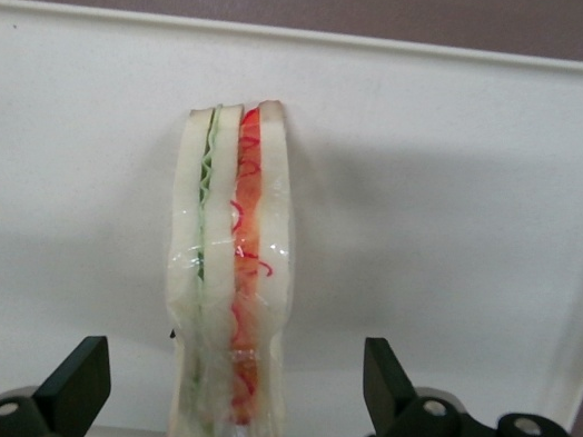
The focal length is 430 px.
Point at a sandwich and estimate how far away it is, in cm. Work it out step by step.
Position in the image: (230, 277)
Opposite edges: (166, 283), (293, 283)
Size in pixels = 293 − 166 = 127 px
True size ≈ 4.9 cm
Distance = focal length × true size / size in pixels = 430 × 4.9 / 127 = 16.6 cm
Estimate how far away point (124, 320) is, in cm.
25.3
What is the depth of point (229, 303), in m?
0.16
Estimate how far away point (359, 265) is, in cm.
24.0
